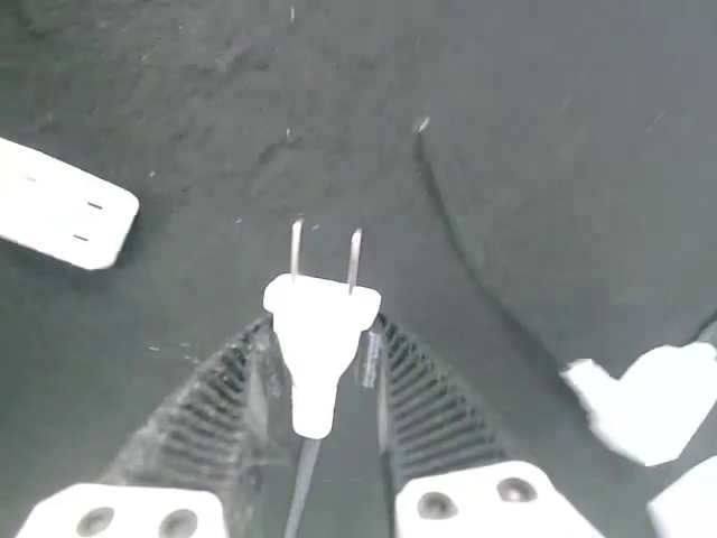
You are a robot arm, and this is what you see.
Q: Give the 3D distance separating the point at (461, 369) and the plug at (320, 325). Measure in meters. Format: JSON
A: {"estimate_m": 0.128}
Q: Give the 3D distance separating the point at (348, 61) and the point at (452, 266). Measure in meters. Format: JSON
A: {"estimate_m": 0.097}
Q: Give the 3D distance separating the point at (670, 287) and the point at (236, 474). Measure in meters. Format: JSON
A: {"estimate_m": 0.248}
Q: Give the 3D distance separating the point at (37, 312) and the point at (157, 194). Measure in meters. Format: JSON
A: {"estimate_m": 0.060}
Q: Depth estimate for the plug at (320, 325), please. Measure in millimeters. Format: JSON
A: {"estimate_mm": 118}
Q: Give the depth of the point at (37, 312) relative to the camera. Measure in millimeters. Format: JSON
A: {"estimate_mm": 184}
